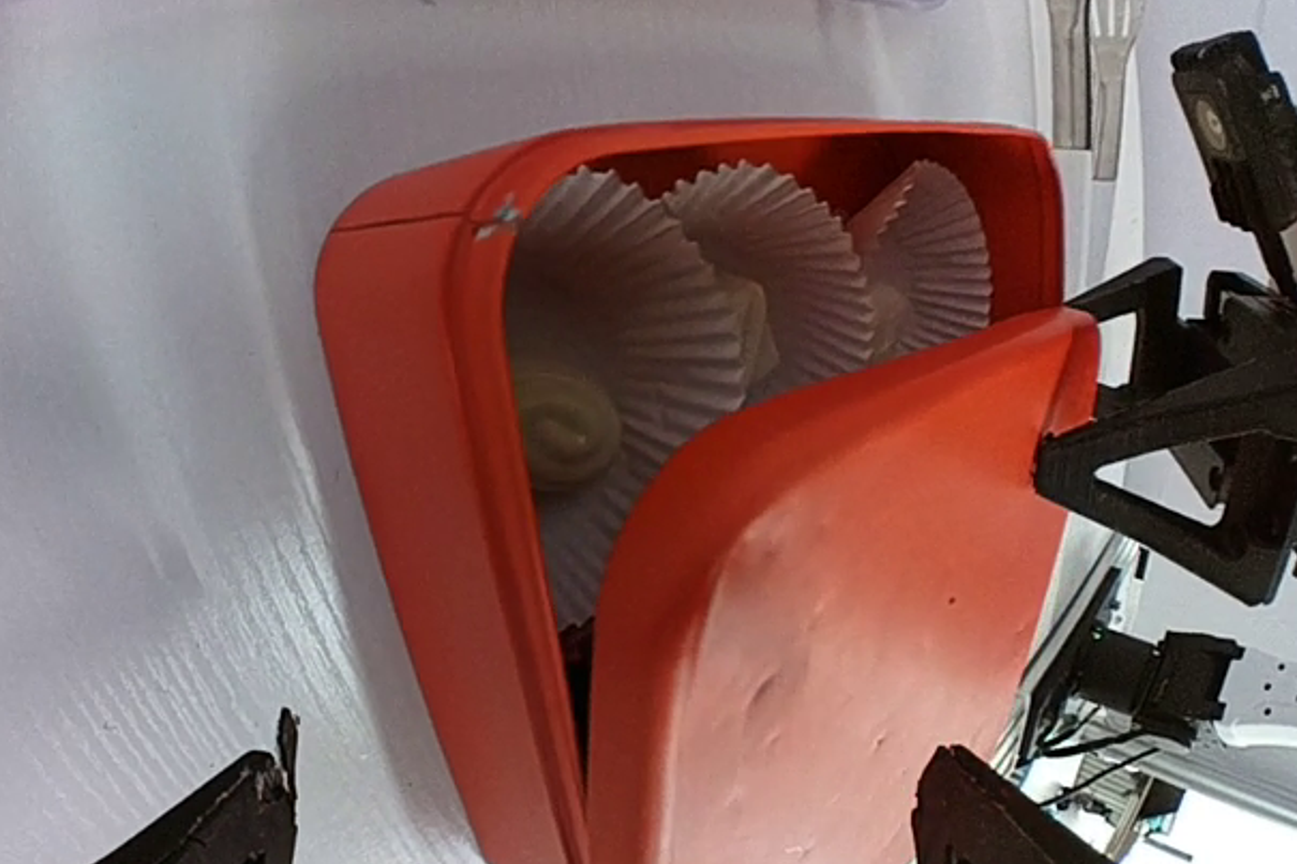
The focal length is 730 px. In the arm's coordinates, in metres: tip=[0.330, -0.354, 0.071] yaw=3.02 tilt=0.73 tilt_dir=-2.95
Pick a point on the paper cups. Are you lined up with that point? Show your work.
Paper cups: at (646, 305)
Spot straight below the gripper: (587, 794)
Gap right in the picture: about 0.044 m
Gap up in the picture: about 0.064 m
Picture right, in the arm's axes = (cos(yaw), sin(yaw)) = (cos(3.02), sin(3.02)) = (-0.993, 0.121)
Picture up, in the arm's axes = (-sin(yaw), cos(yaw)) = (-0.121, -0.993)
Move = gap right * picture right + gap up * picture up = 0.044 * (-0.993, 0.121) + 0.064 * (-0.121, -0.993) = (-0.051, -0.058) m
Goal = tip + move = (0.330, -0.354) + (-0.051, -0.058) = (0.279, -0.412) m
Distance to move = sqrt((-0.051)^2 + (-0.058)^2) = 0.077 m
Lined up (within 0.02 m)? 0.077 >= 0.02, so no
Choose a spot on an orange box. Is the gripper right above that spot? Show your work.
Orange box: at (401, 485)
Spot straight below the gripper: (587, 794)
Gap right in the picture: about -0.008 m
Gap up in the picture: about 0.039 m
Picture right, in the arm's axes = (cos(yaw), sin(yaw)) = (cos(3.02), sin(3.02)) = (-0.993, 0.121)
Picture up, in the arm's axes = (-sin(yaw), cos(yaw)) = (-0.121, -0.993)
Move = gap right * picture right + gap up * picture up = -0.008 * (-0.993, 0.121) + 0.039 * (-0.121, -0.993) = (0.003, -0.040) m
Goal = tip + move = (0.330, -0.354) + (0.003, -0.040) = (0.333, -0.394) m
Distance to move = sqrt(0.003^2 + (-0.040)^2) = 0.040 m
Lined up (within 0.02 m)? 0.040 >= 0.02, so no
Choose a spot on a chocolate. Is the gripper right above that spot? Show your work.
Chocolate: at (569, 425)
Spot straight below the gripper: (587, 794)
Gap right in the picture: about 0.030 m (measured parallel to the ground, though from here the point appears left of the landing spot)
Gap up in the picture: about 0.042 m
Picture right, in the arm's axes = (cos(yaw), sin(yaw)) = (cos(3.02), sin(3.02)) = (-0.993, 0.121)
Picture up, in the arm's axes = (-sin(yaw), cos(yaw)) = (-0.121, -0.993)
Move = gap right * picture right + gap up * picture up = 0.030 * (-0.993, 0.121) + 0.042 * (-0.121, -0.993) = (-0.035, -0.038) m
Goal = tip + move = (0.330, -0.354) + (-0.035, -0.038) = (0.295, -0.392) m
Distance to move = sqrt((-0.035)^2 + (-0.038)^2) = 0.052 m
Lined up (within 0.02 m)? 0.052 >= 0.02, so no
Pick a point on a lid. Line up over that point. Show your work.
Lid: at (841, 635)
Spot straight below the gripper: (587, 794)
Gap right in the picture: about 0.041 m
Gap up in the picture: about 0.016 m
Picture right, in the arm's axes = (cos(yaw), sin(yaw)) = (cos(3.02), sin(3.02)) = (-0.993, 0.121)
Picture up, in the arm's axes = (-sin(yaw), cos(yaw)) = (-0.121, -0.993)
Move = gap right * picture right + gap up * picture up = 0.041 * (-0.993, 0.121) + 0.016 * (-0.121, -0.993) = (-0.043, -0.011) m
Goal = tip + move = (0.330, -0.354) + (-0.043, -0.011) = (0.287, -0.365) m
Distance to move = sqrt((-0.043)^2 + (-0.011)^2) = 0.044 m
Lined up before moving (within 0.02 m)? 0.044 >= 0.02, so no
